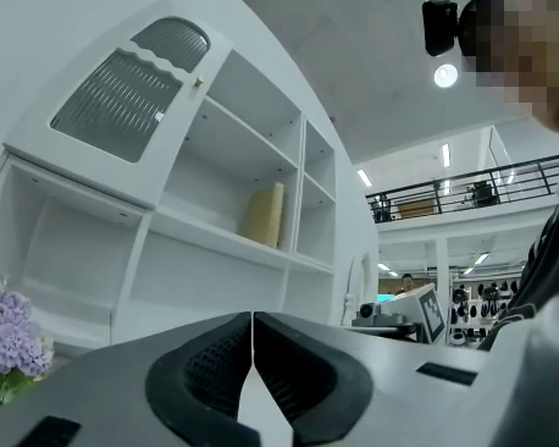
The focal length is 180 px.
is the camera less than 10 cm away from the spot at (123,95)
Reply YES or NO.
NO

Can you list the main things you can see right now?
I can see a white shelf unit with a ribbed-glass door, a yellowish book-like object, purple flowers, a black railing, ceiling lights and my black gripper fingers.

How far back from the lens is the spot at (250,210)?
67.1 cm

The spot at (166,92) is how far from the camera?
31.4 cm

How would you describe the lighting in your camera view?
Bright, cool indoor lighting

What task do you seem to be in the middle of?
It isn't clear, but my gripper is over a pale surface in front of a white shelf unit, perhaps to handle something there.

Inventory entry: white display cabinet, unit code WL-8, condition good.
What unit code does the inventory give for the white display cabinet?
The inventory gives the unit code WL-8.

